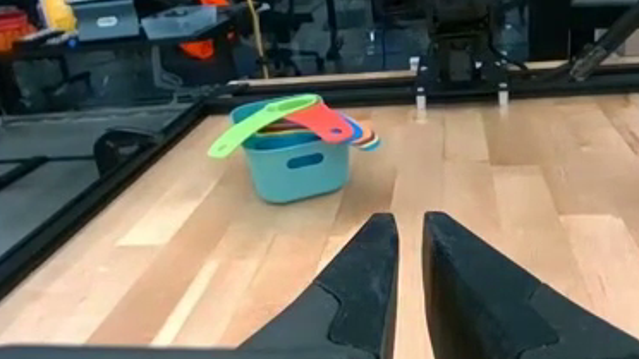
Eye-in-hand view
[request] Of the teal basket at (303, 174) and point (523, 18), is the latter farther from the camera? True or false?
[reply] True
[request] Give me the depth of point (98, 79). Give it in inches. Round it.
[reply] Roughly 142in
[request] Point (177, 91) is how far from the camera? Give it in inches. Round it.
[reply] Roughly 126in
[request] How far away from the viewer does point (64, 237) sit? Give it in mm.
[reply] Roughly 517mm
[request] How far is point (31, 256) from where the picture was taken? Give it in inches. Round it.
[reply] Roughly 19in
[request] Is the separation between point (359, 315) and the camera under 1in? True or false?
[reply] False
